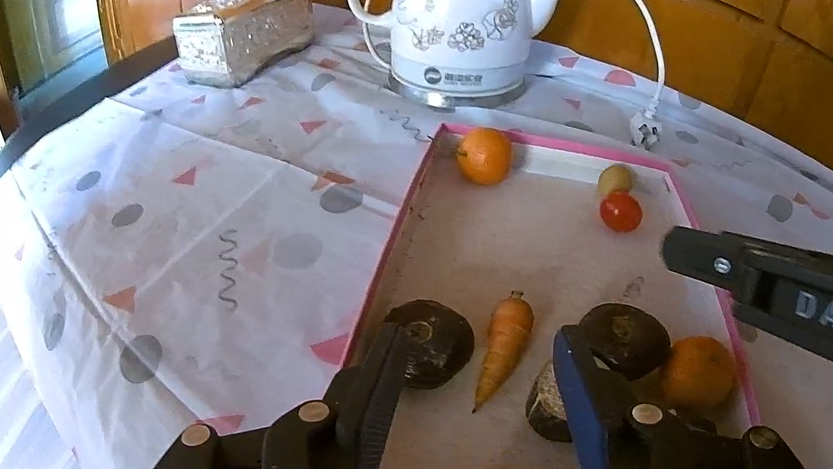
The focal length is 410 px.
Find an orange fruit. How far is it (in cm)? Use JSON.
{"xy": [482, 154], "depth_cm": 27.4}
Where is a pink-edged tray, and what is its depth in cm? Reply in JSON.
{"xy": [465, 243], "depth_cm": 24.8}
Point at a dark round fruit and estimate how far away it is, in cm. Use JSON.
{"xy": [631, 339], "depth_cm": 17.5}
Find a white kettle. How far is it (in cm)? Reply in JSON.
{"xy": [465, 15], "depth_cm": 33.5}
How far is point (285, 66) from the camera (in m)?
0.445
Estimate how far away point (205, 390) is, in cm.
15.4
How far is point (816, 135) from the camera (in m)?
0.399
